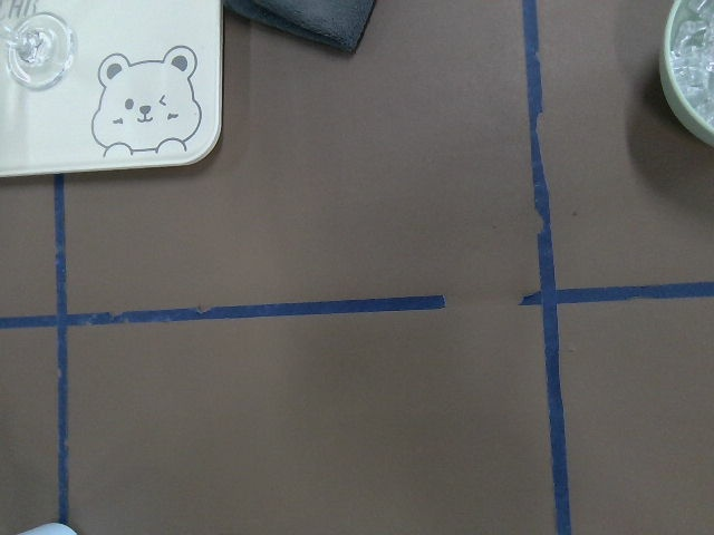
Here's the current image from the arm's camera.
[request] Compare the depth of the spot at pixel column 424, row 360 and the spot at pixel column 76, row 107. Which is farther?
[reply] the spot at pixel column 76, row 107
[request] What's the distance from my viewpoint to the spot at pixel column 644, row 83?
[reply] 35.9 cm
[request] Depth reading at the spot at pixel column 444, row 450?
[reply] 37.2 cm
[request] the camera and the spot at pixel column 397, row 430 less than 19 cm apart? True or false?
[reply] false
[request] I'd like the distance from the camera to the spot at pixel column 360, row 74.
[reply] 40.2 cm
